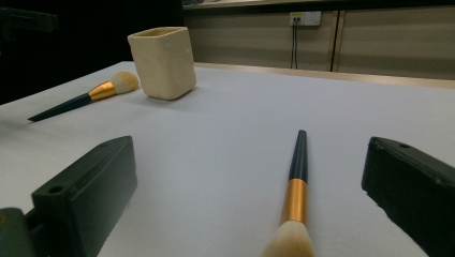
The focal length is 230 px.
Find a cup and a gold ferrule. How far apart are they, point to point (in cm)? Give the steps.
Cup: at (160, 45), depth ≈ 35.3 cm
Gold ferrule: at (293, 211), depth ≈ 17.0 cm
Offset in the image plane ≈ 23.9 cm
Depth offset = 35.3 - 17.0 = 18.3 cm
Distance = √(offset in the image plane² + depth offset²) = √(23.9² + 18.3²) = 30.1 cm
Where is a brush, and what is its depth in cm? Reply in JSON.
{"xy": [122, 82], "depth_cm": 44.9}
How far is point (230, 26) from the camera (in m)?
1.559
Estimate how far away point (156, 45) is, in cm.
35.1
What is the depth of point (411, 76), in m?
1.256
